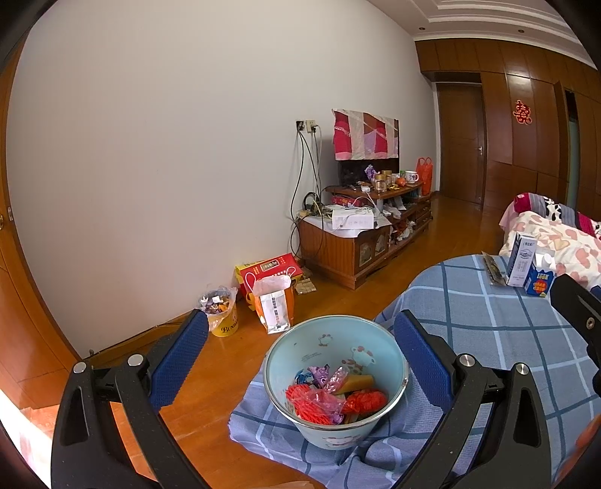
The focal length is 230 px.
For the surface at [391, 195] and the surface at [455, 292], which is farther from the camera?
Options: the surface at [455, 292] | the surface at [391, 195]
Answer:
the surface at [391, 195]
Tell me the distance between the surface at [391, 195] and the surface at [268, 253].
Options: 0.2 m | 0.4 m | 0.6 m | 0.9 m
Answer:
0.9 m
Estimate the camera's range to the surface at [268, 253].
Options: 3.1 m | 1.5 m
Answer:
1.5 m
